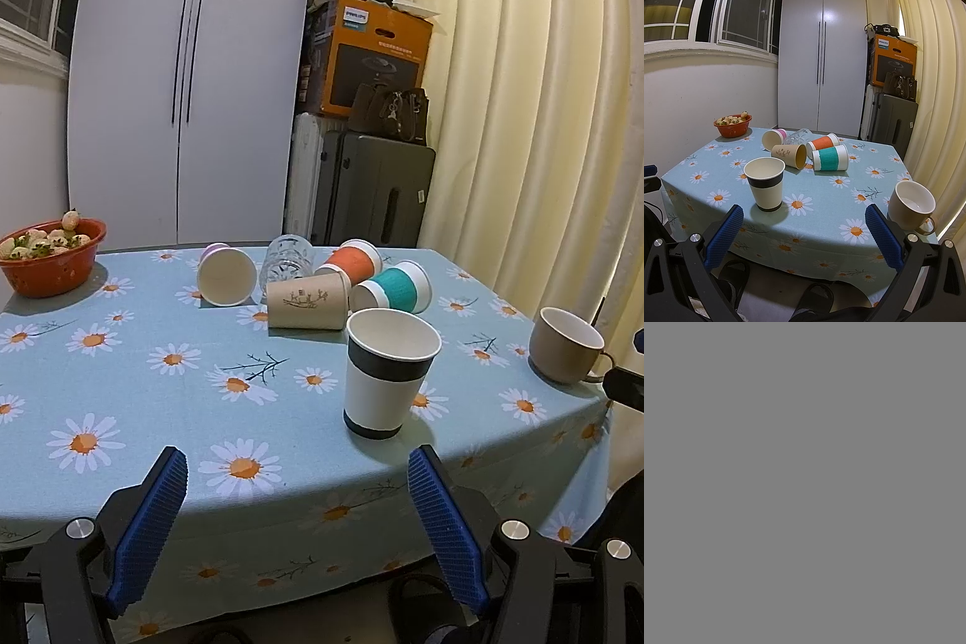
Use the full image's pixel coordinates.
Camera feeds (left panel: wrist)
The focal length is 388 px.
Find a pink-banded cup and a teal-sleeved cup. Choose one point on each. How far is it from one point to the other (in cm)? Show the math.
Pink-banded cup: pixel (227, 275), depth: about 46.7 cm
Teal-sleeved cup: pixel (395, 292), depth: about 46.1 cm
Difference in the image plane: about 20.9 cm
Depth difference = 46.7 - 46.1 = 0.6 cm
Straight-line distance = sqrt(difference in the image plane^2 + depth difference^2) = sqrt(20.9^2 + 0.6^2) = 20.9 cm
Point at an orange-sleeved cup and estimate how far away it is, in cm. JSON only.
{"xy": [352, 261], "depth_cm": 51.1}
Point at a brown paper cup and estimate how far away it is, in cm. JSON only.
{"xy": [308, 305], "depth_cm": 42.2}
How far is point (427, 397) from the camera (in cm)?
37.8
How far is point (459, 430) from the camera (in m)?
0.339
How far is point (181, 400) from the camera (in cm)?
33.4
